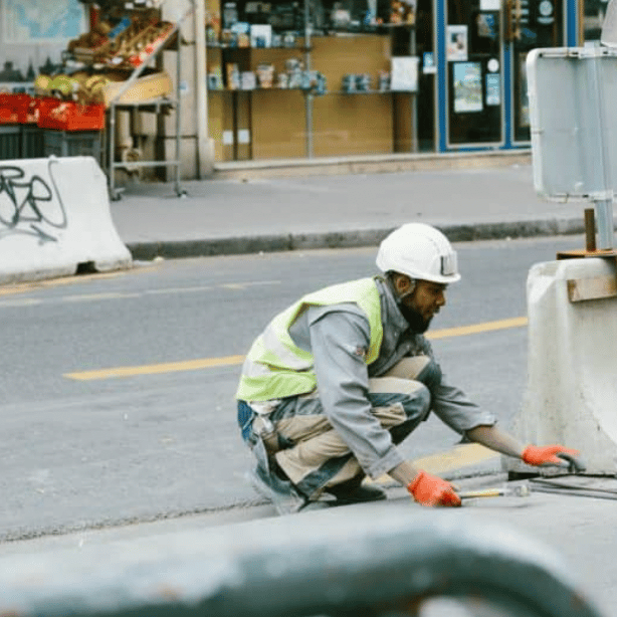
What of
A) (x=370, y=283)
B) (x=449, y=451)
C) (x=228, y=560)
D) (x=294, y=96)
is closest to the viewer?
(x=228, y=560)

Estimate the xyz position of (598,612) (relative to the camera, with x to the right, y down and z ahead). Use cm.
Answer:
(21, 22, 130)

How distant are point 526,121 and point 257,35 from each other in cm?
349

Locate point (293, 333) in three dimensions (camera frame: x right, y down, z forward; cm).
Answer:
(-5, 8, 561)

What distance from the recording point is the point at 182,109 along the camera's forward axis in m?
18.2

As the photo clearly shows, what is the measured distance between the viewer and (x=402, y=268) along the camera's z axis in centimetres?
545

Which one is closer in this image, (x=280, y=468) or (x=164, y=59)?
(x=280, y=468)

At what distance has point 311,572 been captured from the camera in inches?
48.8

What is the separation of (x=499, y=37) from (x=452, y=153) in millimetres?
1401

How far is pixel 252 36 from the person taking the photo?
18656 millimetres

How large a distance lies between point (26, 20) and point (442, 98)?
5.01m

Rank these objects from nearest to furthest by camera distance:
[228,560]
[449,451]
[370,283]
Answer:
[228,560] → [370,283] → [449,451]

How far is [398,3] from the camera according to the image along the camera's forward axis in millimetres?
19453

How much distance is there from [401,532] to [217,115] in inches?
693

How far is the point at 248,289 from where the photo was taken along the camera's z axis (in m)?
11.3

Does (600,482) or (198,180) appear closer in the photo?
(600,482)

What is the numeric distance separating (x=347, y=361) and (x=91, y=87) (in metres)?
11.0

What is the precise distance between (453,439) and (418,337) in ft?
4.78

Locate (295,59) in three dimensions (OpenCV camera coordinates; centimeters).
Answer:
(-14, -268, 1892)

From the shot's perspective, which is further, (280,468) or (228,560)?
(280,468)

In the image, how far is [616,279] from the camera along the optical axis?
6.16 m

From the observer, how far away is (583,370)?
6102 mm

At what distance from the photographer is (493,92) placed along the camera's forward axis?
65.7 ft
